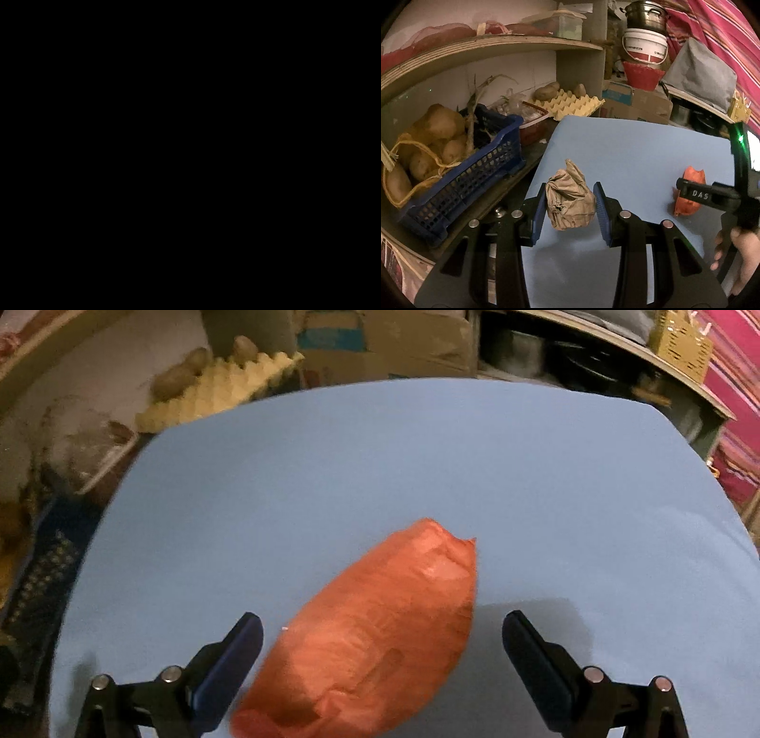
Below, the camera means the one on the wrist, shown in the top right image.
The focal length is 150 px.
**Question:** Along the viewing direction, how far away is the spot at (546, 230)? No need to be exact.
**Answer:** 16 centimetres.

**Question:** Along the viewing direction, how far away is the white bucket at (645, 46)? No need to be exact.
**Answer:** 62 centimetres.

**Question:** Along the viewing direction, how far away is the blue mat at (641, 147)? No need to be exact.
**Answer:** 29 centimetres.

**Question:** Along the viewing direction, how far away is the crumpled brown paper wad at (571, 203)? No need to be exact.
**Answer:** 10 centimetres.

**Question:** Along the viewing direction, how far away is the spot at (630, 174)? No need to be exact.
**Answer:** 24 centimetres.

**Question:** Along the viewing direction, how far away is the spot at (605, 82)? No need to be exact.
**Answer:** 66 centimetres.

